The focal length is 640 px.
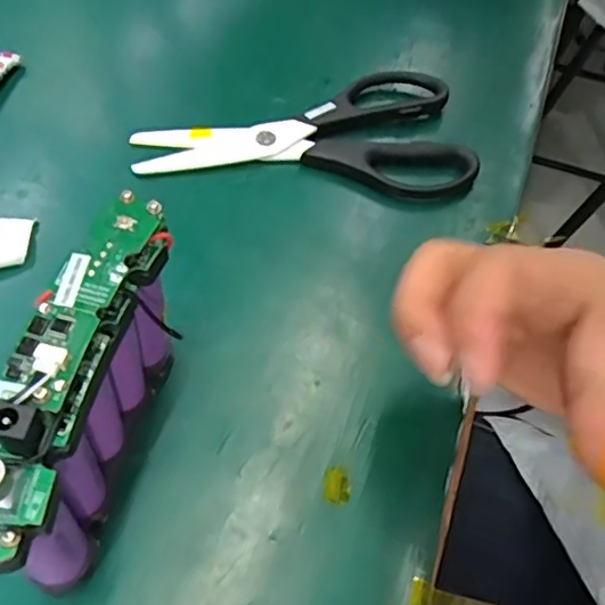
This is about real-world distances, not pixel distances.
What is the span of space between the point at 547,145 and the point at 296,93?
1.323 m

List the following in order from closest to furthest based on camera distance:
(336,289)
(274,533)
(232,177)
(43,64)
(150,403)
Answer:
(274,533)
(150,403)
(336,289)
(232,177)
(43,64)

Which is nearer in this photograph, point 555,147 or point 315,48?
point 315,48

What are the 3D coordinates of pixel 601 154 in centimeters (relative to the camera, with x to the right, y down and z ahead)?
(70.5, -35.0, 152.9)

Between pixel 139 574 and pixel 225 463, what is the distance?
0.051m

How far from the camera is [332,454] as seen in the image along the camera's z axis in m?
0.269

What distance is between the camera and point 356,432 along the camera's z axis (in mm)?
275

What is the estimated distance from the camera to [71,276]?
0.197m

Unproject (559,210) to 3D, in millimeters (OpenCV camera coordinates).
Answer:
(525, -189, 1321)

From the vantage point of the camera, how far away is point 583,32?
1397 mm

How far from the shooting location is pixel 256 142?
0.359 m

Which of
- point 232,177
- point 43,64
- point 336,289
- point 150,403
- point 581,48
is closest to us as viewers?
point 150,403

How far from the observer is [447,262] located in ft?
0.692

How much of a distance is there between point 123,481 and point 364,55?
1.029 feet

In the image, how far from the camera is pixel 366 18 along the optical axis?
0.456m

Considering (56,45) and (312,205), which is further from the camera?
(56,45)

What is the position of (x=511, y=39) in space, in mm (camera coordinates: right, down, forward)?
(142, -179, 439)

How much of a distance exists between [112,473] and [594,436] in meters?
0.171

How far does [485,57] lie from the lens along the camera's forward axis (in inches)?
16.75

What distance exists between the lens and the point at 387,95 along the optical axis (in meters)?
0.406

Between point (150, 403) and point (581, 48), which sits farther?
point (581, 48)

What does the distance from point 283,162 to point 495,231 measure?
0.397ft

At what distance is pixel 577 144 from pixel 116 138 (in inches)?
56.11
